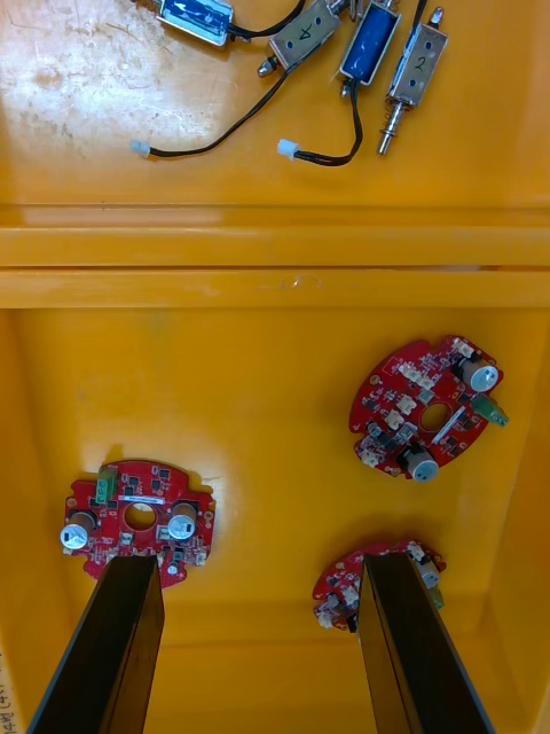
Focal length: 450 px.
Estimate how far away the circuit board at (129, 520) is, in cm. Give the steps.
Physical span: about 9.1 cm
Opposite edges: (65, 512), (212, 531)
Span in the image = sqrt((212 - 65)^2 + (531 - 512)^2) = 148 px
Distance = focal length * physical span / span in the image = 450 * 9.1 / 148 = 27.7 cm
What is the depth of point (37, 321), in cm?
24.2
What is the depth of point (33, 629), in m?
0.270
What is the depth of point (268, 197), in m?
0.225
